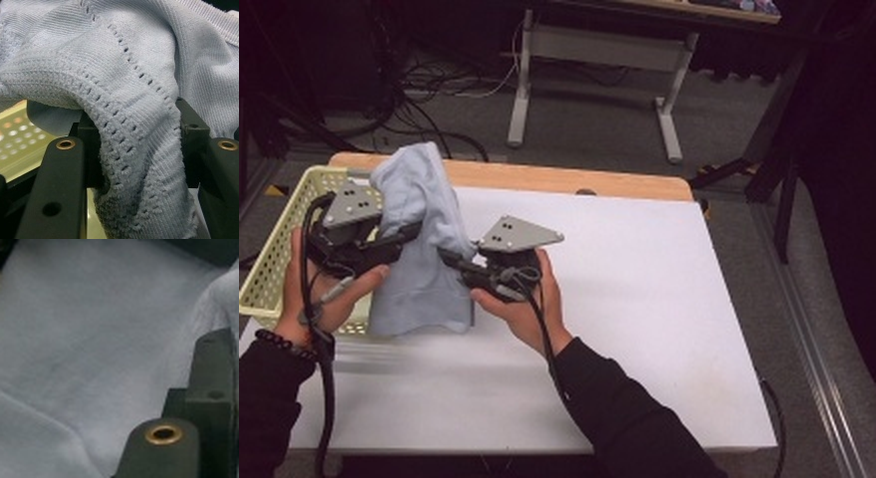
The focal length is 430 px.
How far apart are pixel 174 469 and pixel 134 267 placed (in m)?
0.063

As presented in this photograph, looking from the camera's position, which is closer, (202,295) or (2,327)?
(202,295)

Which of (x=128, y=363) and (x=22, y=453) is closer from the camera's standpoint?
(x=128, y=363)

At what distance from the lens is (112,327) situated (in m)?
0.116

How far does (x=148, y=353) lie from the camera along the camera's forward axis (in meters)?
0.111

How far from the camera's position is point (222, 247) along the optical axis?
100 mm

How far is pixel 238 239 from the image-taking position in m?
0.097

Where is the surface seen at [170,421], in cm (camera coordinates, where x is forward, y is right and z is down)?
(7.3, 0.8, 1.0)

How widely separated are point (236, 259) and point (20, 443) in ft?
0.282

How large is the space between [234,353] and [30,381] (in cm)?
7.2

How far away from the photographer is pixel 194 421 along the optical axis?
0.076 metres

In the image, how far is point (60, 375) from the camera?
12.7cm

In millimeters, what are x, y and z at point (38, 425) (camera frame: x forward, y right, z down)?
(142, -23, 20)

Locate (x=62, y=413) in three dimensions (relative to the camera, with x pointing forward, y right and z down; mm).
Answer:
(140, -16, 16)

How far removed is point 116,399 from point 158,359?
0.051ft

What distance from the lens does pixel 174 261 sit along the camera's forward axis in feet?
0.358

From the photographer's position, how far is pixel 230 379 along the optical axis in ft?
0.256

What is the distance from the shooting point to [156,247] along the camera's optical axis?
0.110 metres
